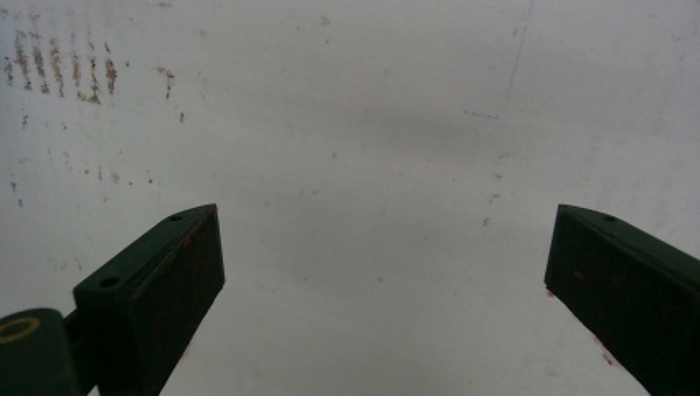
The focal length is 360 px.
In the real scene, point (641,339) and point (598,327) are separated by 0.5 in, point to point.
Relative to the camera, point (501,306) sits at a depth of 7.4 in.
The estimated depth of point (641,339) from the camera is 2.6 in.
